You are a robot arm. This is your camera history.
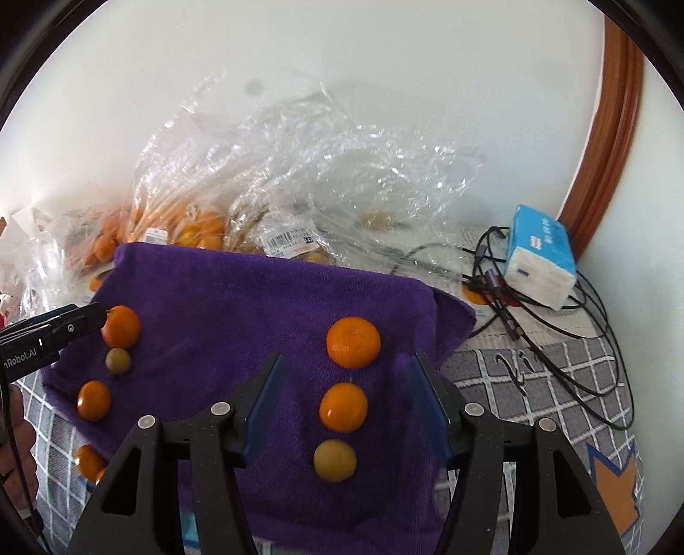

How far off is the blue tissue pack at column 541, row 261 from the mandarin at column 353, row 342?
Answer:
The distance of the mandarin at column 353, row 342 from the blue tissue pack at column 541, row 261 is about 224 millimeters.
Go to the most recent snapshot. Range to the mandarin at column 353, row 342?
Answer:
Along the camera's viewing axis, the mandarin at column 353, row 342 is 184 millimeters out.
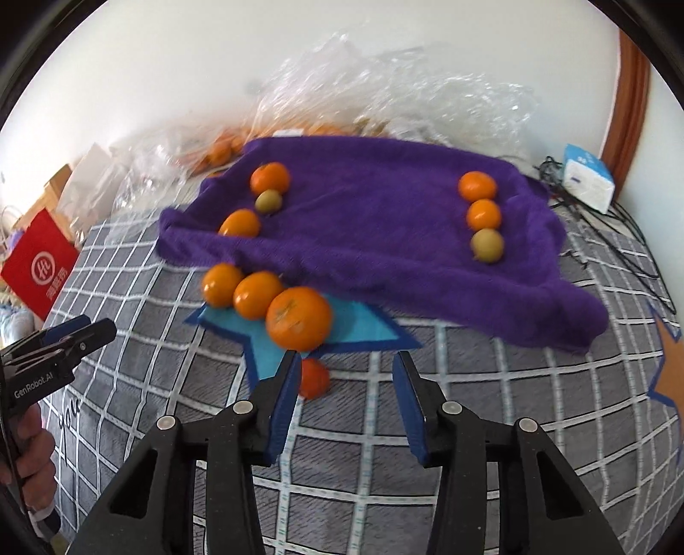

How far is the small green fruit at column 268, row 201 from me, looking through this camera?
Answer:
The image puts the small green fruit at column 268, row 201 at a depth of 236 millimeters.
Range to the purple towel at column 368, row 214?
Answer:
The range from the camera to the purple towel at column 368, row 214 is 235 millimeters.
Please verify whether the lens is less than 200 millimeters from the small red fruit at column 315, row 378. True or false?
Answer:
true
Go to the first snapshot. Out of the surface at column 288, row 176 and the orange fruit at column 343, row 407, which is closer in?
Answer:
Of the surface at column 288, row 176 and the orange fruit at column 343, row 407, the shallower in depth is the orange fruit at column 343, row 407.
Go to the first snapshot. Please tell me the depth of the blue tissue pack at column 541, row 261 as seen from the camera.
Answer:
The blue tissue pack at column 541, row 261 is at a depth of 229 millimeters.
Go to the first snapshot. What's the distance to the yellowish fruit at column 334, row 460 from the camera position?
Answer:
The yellowish fruit at column 334, row 460 appears at a camera distance of 132 millimeters.
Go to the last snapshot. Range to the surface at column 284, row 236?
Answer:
The z-distance from the camera to the surface at column 284, row 236 is 225 millimeters.
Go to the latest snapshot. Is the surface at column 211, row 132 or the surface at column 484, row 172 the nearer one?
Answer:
Between the surface at column 211, row 132 and the surface at column 484, row 172, the one closer to the camera is the surface at column 484, row 172.
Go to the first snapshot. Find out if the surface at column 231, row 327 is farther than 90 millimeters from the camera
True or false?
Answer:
true
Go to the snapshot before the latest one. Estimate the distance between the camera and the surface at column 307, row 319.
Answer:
The surface at column 307, row 319 has a depth from the camera of 223 millimeters.
